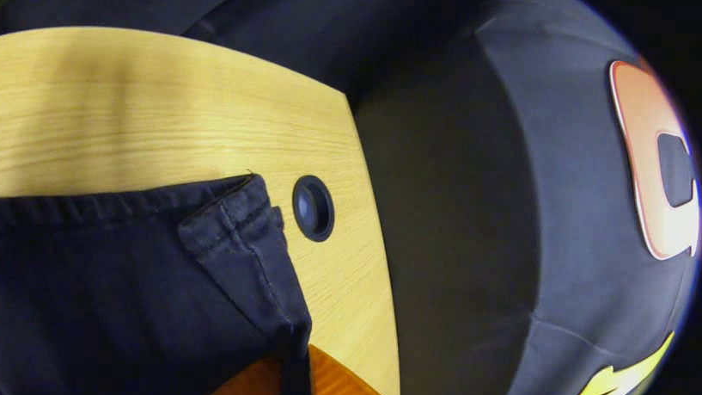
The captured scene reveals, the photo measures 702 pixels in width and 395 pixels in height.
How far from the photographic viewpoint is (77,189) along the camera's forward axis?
6.5 centimetres

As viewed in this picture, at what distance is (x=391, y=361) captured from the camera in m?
0.299

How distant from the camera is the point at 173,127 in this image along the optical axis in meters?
0.114

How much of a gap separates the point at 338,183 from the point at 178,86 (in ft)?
0.553

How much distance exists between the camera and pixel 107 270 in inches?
2.72

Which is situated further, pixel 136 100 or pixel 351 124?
pixel 351 124

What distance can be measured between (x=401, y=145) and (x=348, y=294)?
18.7 centimetres

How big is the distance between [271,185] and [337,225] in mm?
84

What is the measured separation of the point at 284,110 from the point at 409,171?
154mm

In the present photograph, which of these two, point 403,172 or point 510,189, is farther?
point 403,172

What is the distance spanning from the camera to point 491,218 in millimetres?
248

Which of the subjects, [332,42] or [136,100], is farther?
[332,42]

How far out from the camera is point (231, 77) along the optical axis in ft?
0.523

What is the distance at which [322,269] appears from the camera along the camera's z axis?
0.664ft

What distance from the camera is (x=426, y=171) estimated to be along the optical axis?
0.286 meters

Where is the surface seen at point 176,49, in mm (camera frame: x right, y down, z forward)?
(-96, -109, 119)

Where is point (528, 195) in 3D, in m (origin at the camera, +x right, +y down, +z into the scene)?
(0.170, -0.009, 0.223)
